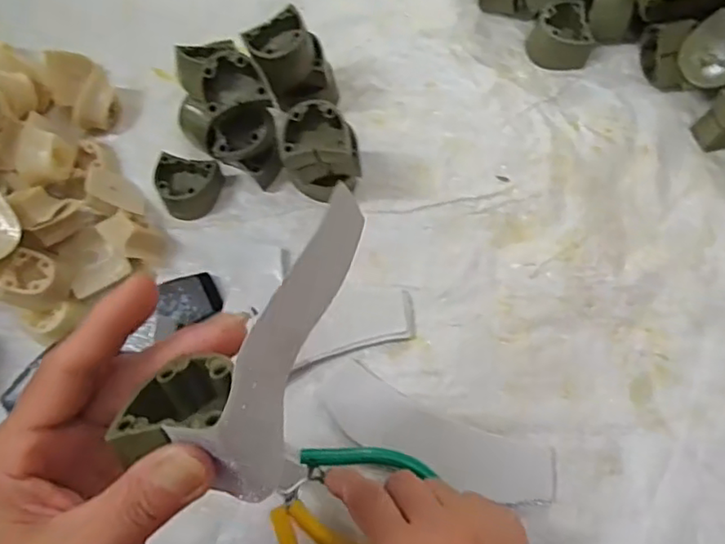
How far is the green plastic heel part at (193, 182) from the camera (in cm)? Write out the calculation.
Endpoints: (153, 179), (225, 179)
Physical size ≈ 5.5 cm
Apparent size = 225 - 153 = 72 px
Focal length ≈ 600 px
Depth = focal length · physical size / apparent size = 600 · 5.5 / 72 = 45.8 cm
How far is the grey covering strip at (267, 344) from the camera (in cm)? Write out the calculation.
Endpoints: (352, 193), (172, 442)
Physical size ≈ 12.3 cm
Apparent size = √((352 - 172)² + (442 - 193)²) = 307 px
Depth = focal length · physical size / apparent size = 600 · 12.3 / 307 = 24.0 cm
